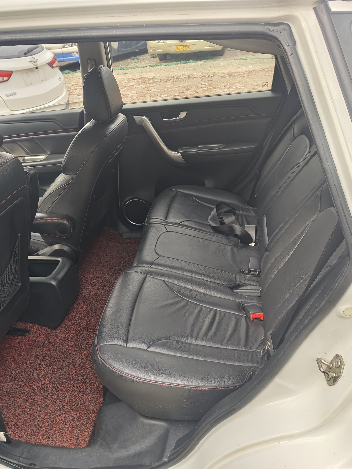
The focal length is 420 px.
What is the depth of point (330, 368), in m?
0.736
